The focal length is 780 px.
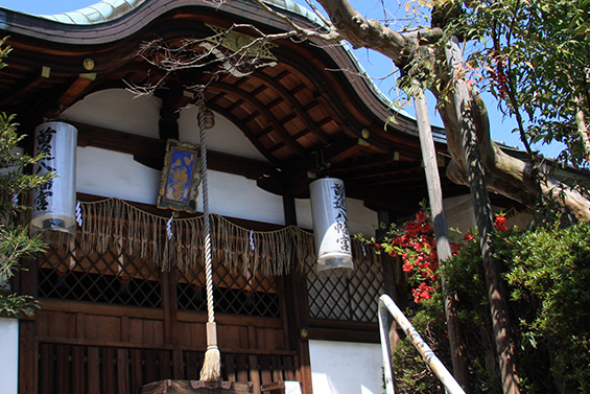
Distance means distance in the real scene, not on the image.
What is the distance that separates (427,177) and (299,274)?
3659 millimetres

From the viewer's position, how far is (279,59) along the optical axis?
8530 mm

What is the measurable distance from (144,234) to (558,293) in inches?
205

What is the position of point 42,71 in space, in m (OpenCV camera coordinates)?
(-2.31, -1.15, 7.03)

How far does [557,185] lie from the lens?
5643mm

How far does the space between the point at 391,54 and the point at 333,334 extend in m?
5.03

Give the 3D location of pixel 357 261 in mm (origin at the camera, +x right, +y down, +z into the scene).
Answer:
(802, 833, 10202)

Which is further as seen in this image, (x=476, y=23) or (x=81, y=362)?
(x=81, y=362)

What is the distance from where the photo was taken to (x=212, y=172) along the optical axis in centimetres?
947

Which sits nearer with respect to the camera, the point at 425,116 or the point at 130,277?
the point at 425,116

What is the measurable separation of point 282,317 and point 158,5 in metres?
4.06

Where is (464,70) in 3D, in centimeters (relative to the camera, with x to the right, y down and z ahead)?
(103, -77, 484)

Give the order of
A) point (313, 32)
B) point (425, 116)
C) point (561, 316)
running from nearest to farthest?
point (561, 316) < point (313, 32) < point (425, 116)

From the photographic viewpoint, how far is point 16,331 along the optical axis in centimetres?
736

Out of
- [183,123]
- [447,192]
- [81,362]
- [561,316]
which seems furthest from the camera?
[447,192]

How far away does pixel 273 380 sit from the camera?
29.9 feet

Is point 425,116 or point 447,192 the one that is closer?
point 425,116

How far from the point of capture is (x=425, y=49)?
5229 mm

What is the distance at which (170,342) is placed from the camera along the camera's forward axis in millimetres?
8499

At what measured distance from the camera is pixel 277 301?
9708mm

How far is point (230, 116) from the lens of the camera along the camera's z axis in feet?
32.1

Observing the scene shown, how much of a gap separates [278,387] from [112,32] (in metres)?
3.92

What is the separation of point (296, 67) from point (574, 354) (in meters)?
5.29
